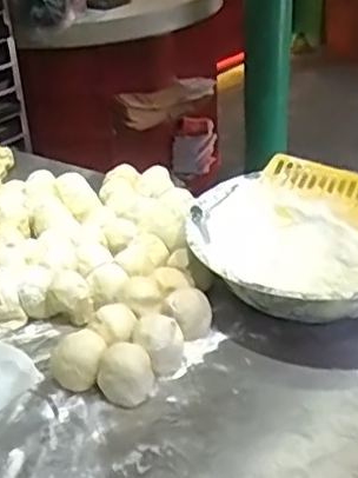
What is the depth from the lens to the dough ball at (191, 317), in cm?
72.2
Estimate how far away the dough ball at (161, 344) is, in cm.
69.1
